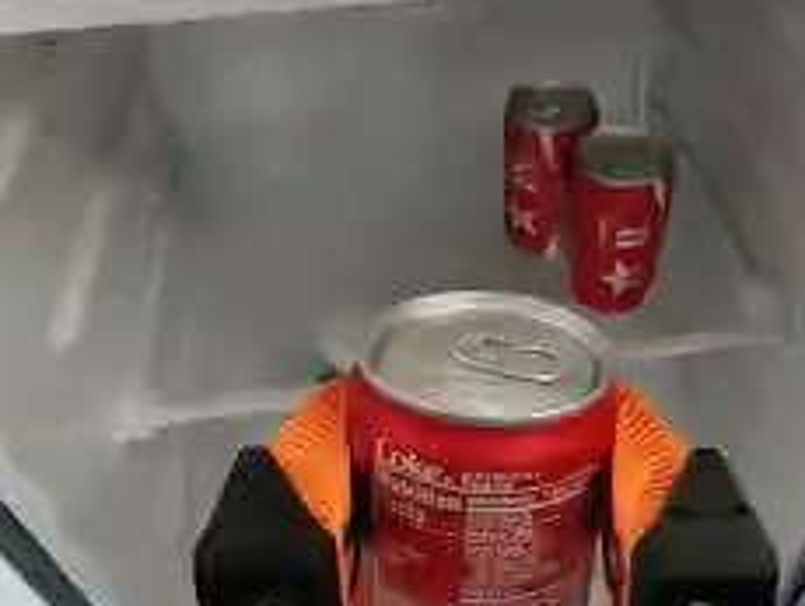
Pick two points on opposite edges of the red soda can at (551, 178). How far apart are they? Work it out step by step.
Physical size ~ 9.6 cm
Endpoints: (551, 85), (551, 243)
Size in pixels = 243 - 85 = 158 px
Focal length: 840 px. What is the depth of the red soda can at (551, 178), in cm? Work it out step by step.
Depth = focal length * physical size / size in pixels = 840 * 9.6 / 158 = 51.0 cm
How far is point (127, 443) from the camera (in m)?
0.455
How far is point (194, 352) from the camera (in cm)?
51.1
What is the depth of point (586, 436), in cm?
16.8
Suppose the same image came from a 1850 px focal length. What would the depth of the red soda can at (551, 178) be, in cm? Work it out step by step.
Depth = focal length * physical size / size in pixels = 1850 * 9.6 / 158 = 112.4 cm
